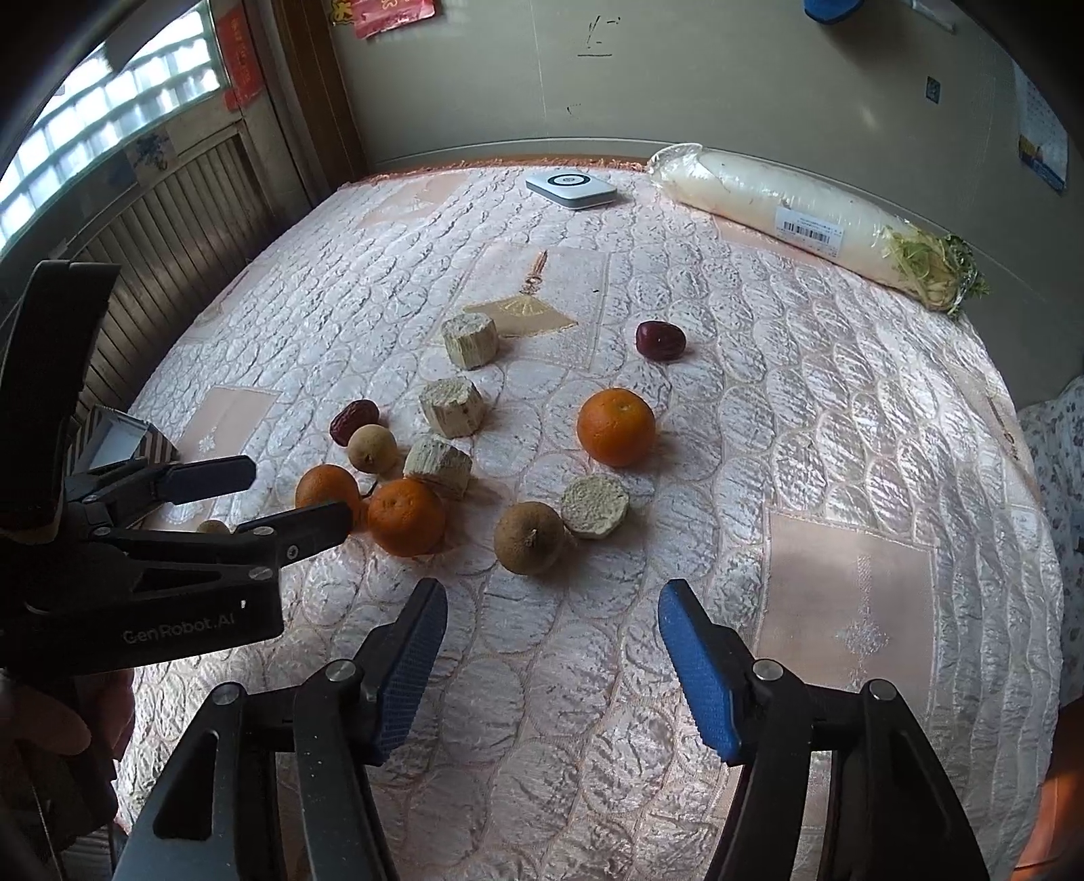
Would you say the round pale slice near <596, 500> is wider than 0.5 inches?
yes
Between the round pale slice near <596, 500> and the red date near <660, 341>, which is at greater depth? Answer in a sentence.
Looking at the round pale slice near <596, 500> and the red date near <660, 341>, the one further back is the red date.
